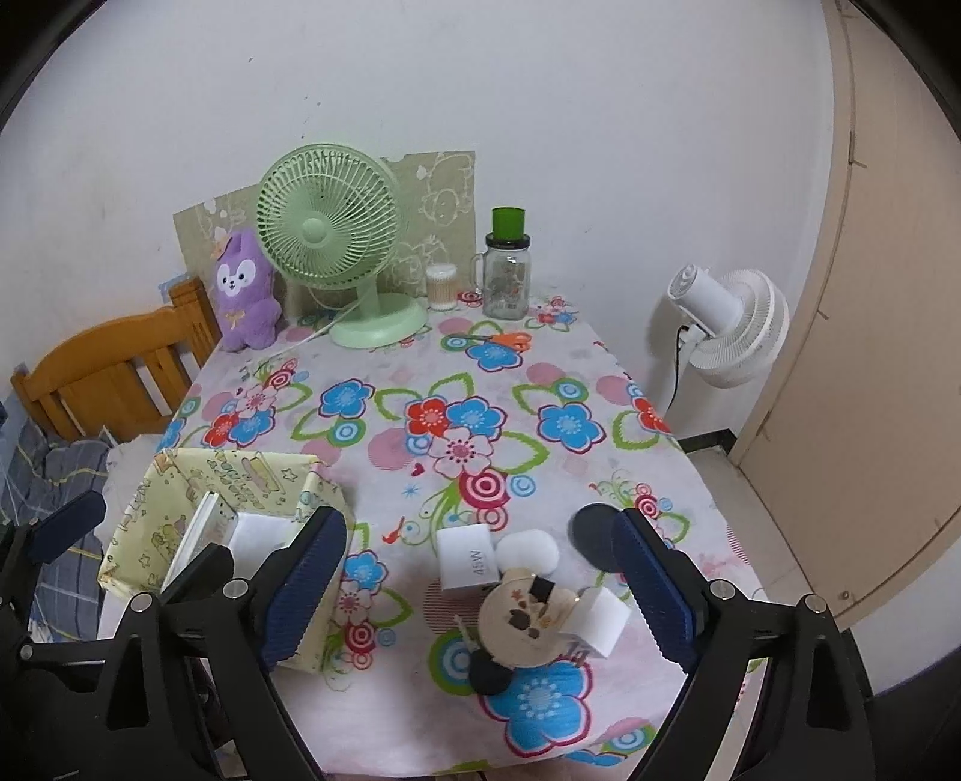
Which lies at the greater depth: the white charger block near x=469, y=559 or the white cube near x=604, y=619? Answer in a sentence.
Ranking the white charger block near x=469, y=559 and the white cube near x=604, y=619 by depth, the farther comes out as the white charger block.

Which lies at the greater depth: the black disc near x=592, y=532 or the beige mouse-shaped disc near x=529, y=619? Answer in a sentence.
Ranking the black disc near x=592, y=532 and the beige mouse-shaped disc near x=529, y=619 by depth, the farther comes out as the black disc.

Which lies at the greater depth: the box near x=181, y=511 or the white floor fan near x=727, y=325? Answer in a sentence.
Ranking the box near x=181, y=511 and the white floor fan near x=727, y=325 by depth, the farther comes out as the white floor fan.

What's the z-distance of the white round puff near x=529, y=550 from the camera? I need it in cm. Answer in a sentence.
From the viewpoint of this photo, the white round puff near x=529, y=550 is 29.5 cm away.

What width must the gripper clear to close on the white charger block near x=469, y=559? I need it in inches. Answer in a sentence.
The white charger block near x=469, y=559 has a width of 1.8 in.

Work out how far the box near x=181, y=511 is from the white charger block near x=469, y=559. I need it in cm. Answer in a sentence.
As the crow flies, the box near x=181, y=511 to the white charger block near x=469, y=559 is 30.0 cm.

